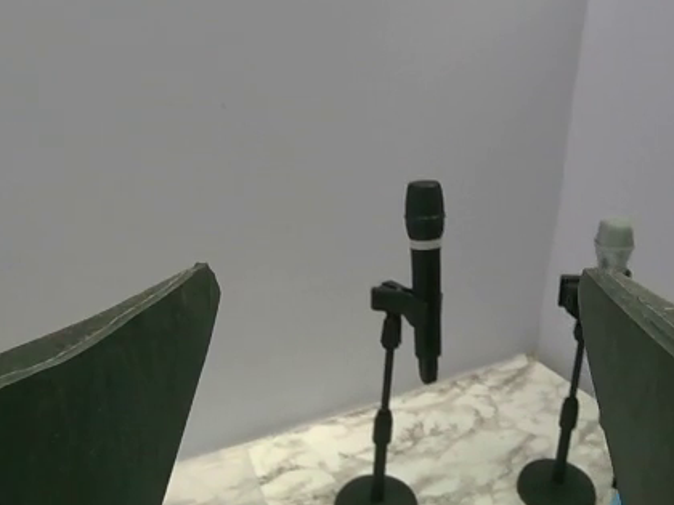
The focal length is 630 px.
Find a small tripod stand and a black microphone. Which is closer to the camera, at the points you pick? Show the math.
Small tripod stand: pixel (557, 491), depth ~ 85.7 cm
Black microphone: pixel (426, 202), depth ~ 66.7 cm
Comparison: 66.7 < 85.7
Answer: black microphone
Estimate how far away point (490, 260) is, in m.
1.13
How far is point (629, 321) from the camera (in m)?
0.11
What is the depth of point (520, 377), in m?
1.16
